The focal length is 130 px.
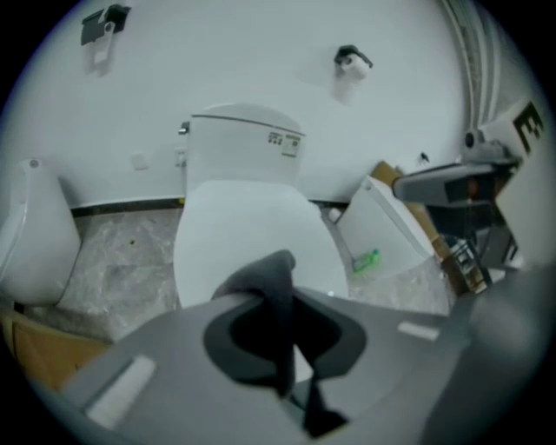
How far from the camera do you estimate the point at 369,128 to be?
69.4 cm

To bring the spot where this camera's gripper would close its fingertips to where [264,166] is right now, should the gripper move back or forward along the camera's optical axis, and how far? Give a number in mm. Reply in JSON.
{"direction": "forward", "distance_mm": 309}

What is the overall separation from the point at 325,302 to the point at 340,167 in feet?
3.509

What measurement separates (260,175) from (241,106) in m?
0.219

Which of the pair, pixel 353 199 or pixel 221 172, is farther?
pixel 353 199

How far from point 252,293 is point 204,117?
40.4 centimetres

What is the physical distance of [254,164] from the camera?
403 mm

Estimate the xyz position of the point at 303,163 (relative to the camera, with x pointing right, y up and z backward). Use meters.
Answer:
(0.161, 0.389, -0.807)

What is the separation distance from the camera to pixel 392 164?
3.478 feet

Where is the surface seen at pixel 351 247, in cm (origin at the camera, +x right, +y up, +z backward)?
(56.4, -19.0, -93.6)

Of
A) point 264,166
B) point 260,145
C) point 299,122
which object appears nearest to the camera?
point 260,145

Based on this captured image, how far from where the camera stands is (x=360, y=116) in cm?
61.2

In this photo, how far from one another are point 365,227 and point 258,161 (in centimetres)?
82.6

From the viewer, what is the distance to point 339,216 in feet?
3.517

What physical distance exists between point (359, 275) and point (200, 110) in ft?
3.925

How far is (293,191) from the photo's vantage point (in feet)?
1.244

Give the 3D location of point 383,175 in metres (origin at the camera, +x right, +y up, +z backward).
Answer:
(0.949, 0.436, -0.964)

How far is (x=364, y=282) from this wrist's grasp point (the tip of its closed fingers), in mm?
1009

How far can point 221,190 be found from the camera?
0.286m

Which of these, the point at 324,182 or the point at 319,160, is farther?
the point at 324,182

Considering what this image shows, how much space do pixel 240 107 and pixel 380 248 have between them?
1002mm

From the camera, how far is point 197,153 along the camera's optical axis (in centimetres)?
30.8

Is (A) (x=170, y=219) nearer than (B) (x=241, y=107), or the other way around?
(B) (x=241, y=107)

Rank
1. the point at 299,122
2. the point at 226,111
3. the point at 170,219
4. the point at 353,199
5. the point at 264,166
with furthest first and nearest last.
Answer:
1. the point at 353,199
2. the point at 170,219
3. the point at 299,122
4. the point at 264,166
5. the point at 226,111

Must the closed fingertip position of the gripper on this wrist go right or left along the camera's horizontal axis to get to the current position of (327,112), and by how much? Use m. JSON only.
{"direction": "right", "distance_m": 0.257}

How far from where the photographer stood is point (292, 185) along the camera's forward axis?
48.0 cm

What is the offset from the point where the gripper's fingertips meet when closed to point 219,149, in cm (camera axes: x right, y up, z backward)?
(-17.9, 26.6, -21.8)
